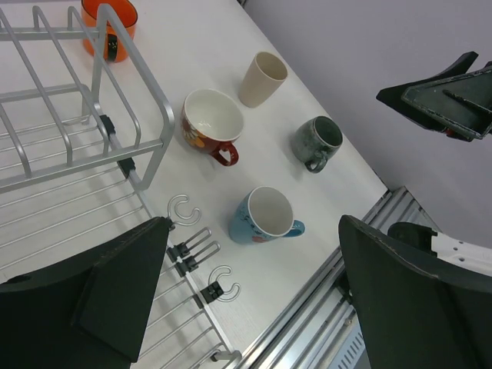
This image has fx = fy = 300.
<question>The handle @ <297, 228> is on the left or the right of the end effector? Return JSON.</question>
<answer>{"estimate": "right"}</answer>
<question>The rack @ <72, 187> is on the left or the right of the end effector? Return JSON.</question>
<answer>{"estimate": "left"}</answer>
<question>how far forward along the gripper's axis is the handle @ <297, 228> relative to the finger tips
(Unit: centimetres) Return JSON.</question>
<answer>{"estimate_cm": 18.0}</answer>
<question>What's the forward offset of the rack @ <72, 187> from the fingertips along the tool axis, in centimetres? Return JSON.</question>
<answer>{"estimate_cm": 19.2}</answer>
